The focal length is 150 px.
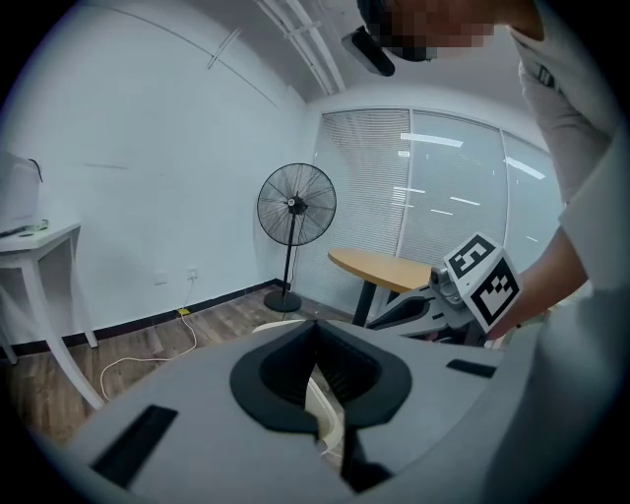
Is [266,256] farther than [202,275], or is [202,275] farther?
[266,256]

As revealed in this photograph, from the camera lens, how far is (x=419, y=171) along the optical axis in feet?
4.104

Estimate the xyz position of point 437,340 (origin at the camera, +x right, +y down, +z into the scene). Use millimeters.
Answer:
(135, 99, 125)

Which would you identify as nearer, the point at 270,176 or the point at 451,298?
the point at 451,298

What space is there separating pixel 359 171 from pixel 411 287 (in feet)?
4.922

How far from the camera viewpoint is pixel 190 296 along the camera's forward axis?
1.037m

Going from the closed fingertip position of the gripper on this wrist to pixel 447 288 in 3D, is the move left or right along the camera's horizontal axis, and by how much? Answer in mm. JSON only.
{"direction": "right", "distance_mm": 152}

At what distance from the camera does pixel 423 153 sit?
3.949ft

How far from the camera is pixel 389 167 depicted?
1379 millimetres

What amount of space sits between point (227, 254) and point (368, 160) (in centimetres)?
178.3

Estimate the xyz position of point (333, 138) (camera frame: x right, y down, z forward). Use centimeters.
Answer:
(20.9, -142.0, 159.8)

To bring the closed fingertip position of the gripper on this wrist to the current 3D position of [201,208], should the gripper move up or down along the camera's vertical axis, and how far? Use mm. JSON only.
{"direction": "up", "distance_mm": 405}

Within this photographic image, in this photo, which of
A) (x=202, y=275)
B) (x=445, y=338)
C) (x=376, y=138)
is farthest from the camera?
(x=376, y=138)

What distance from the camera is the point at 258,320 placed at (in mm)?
1256

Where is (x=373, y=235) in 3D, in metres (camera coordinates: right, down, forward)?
(0.604, -0.168, 1.516)

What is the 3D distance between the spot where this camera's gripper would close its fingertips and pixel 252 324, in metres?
1.351

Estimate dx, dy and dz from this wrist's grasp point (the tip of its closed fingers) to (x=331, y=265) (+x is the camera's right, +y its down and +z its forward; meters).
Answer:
(0.164, 0.107, 1.618)

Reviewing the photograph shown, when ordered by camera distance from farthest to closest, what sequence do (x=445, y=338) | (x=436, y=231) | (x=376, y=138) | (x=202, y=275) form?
(x=376, y=138) > (x=436, y=231) > (x=202, y=275) > (x=445, y=338)

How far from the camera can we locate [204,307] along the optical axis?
1.164 meters

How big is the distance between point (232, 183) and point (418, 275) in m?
1.570

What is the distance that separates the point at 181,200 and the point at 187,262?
49.0 centimetres

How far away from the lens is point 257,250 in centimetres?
167.3

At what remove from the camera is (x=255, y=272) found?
67.43 inches

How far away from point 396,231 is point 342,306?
40.90 inches

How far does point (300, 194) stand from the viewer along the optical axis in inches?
56.99

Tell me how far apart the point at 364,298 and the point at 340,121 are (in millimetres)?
2059
